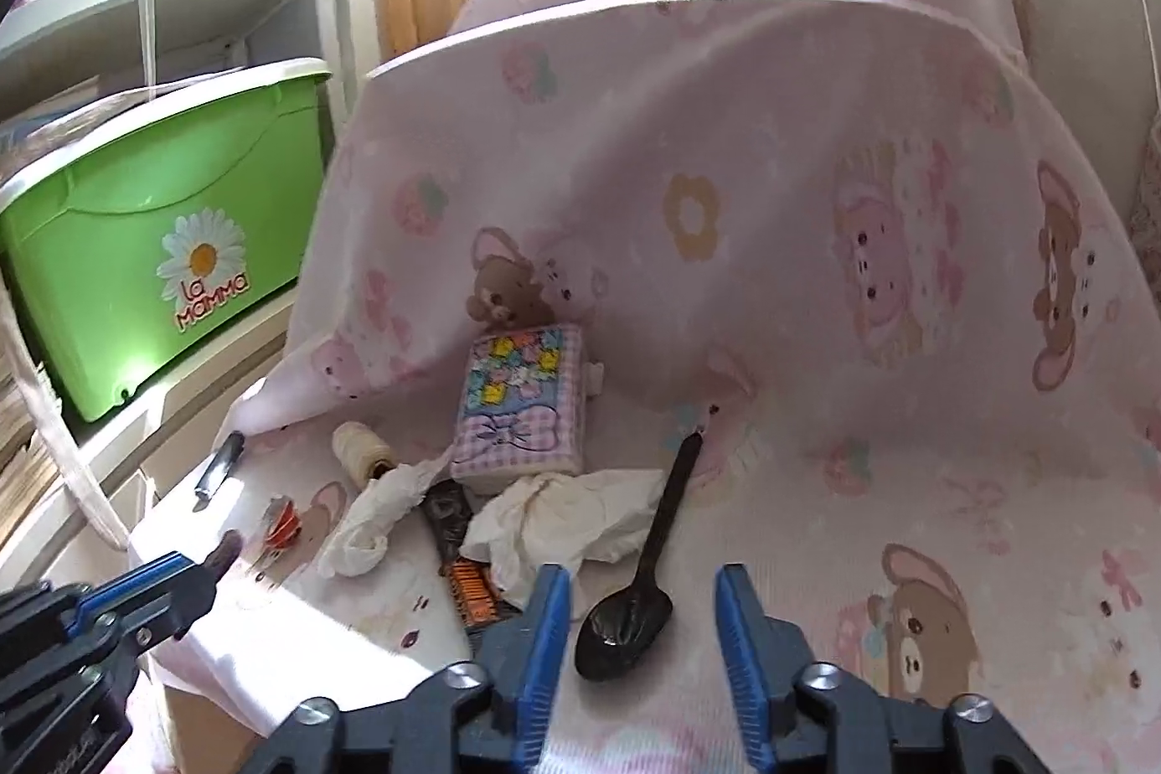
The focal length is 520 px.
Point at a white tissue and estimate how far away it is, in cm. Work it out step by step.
Position in the image: (566, 522)
Endpoints: (483, 561), (663, 474)
Size in the image = √((663 − 483)² + (561 − 474)²) = 200 px
Physical size ≈ 7.6 cm
Depth = focal length × physical size ÷ size in the image = 520 × 7.6 ÷ 200 = 19.8 cm
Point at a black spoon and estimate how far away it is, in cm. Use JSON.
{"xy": [617, 632], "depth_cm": 15.0}
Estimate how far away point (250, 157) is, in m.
0.367
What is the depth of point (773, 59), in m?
0.145
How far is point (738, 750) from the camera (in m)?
0.123
